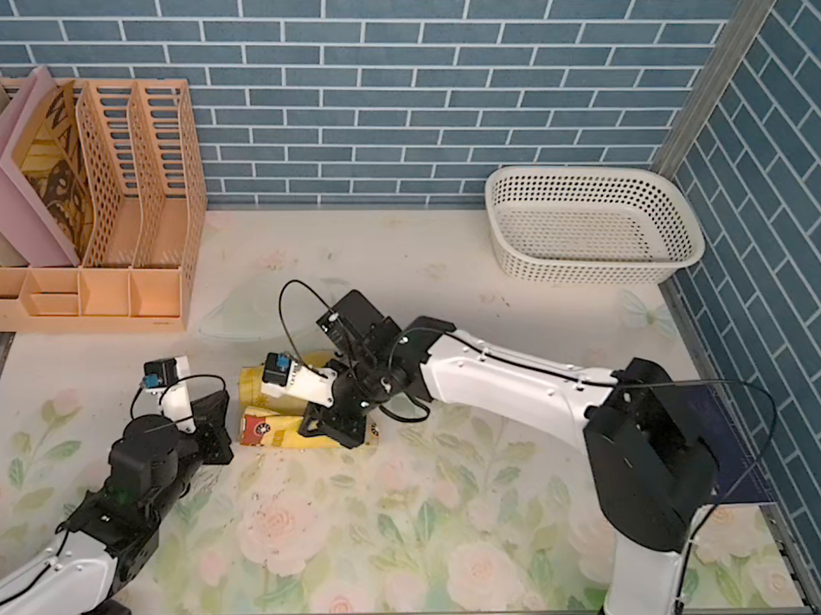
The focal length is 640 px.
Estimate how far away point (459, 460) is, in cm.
91.3
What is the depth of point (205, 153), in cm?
116.8
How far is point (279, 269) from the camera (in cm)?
113.3
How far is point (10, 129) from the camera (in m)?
0.92
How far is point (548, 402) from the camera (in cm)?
53.6
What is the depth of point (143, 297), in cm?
107.4
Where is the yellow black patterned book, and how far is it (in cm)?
(52, 154), 100.6 cm
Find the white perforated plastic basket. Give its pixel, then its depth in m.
(550, 227), 1.200 m
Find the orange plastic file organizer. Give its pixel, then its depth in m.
(142, 266), 1.083 m
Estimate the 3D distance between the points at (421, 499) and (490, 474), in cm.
10.8
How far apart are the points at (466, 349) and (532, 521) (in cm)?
39.1
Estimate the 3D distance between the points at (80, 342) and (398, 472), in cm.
54.7
